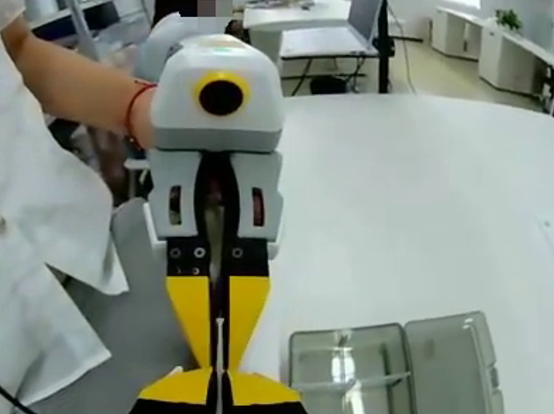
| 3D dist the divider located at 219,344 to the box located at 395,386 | 22 centimetres |
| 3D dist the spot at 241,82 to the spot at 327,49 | 70 centimetres |
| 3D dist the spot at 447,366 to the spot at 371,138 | 44 centimetres |
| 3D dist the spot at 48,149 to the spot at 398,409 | 38 centimetres |
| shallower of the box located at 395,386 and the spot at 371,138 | The box located at 395,386 |
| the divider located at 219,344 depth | 13 centimetres |
